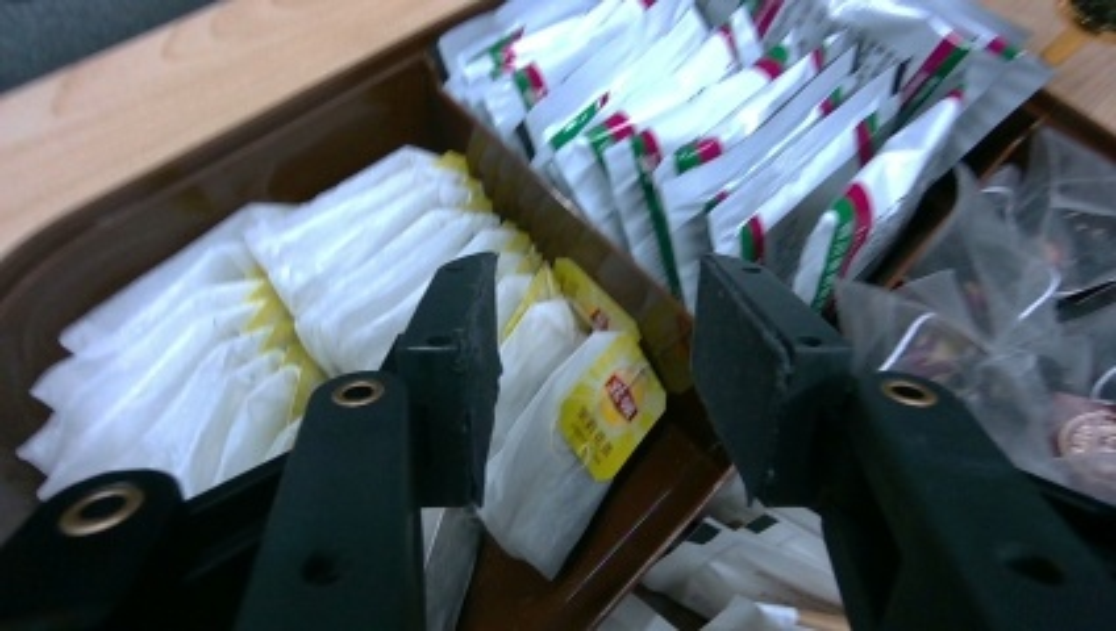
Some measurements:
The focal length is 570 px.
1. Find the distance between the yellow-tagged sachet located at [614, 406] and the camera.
0.140 metres
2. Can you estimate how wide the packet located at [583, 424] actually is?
0.026 metres
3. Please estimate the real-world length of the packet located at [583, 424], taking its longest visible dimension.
0.058 metres
